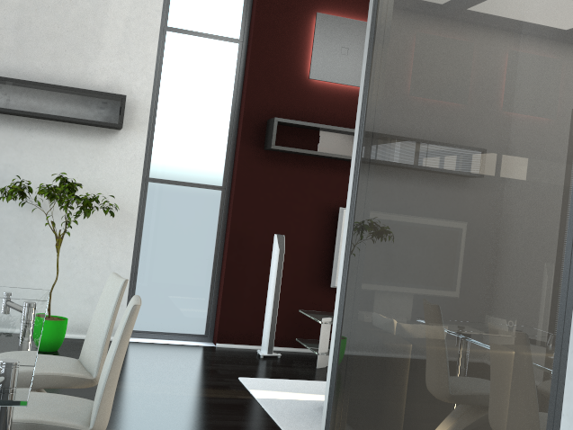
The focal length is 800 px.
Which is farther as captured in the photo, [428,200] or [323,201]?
[323,201]

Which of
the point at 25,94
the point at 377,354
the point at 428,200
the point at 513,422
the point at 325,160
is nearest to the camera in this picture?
the point at 513,422

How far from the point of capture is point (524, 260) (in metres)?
2.22

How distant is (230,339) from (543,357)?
6.05 metres

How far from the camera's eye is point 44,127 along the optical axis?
7418mm

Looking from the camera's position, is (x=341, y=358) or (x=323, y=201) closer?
(x=341, y=358)

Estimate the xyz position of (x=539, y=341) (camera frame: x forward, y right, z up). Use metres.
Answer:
(2.11, 0.67, -0.34)

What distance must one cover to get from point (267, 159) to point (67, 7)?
2349mm

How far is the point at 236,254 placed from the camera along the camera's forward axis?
792cm

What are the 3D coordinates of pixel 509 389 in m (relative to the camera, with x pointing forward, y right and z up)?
(2.23, 0.63, -0.49)

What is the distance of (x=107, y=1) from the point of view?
752 centimetres

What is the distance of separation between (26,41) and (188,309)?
2967 millimetres

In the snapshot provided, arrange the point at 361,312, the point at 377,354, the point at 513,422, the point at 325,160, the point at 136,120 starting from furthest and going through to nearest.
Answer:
the point at 325,160 > the point at 136,120 > the point at 361,312 > the point at 377,354 > the point at 513,422

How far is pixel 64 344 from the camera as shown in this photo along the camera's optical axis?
719 centimetres

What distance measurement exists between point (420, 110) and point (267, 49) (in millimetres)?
5108

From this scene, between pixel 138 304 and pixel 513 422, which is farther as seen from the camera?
pixel 138 304

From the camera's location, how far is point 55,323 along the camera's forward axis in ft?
22.2

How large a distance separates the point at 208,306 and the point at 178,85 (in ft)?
7.28

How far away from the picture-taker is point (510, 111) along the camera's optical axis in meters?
2.37

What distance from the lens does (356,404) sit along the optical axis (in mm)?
3334

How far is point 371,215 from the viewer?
3.39 meters

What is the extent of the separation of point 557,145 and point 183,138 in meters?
6.12

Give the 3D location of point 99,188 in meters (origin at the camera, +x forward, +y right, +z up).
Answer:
(7.56, -1.75, 0.25)
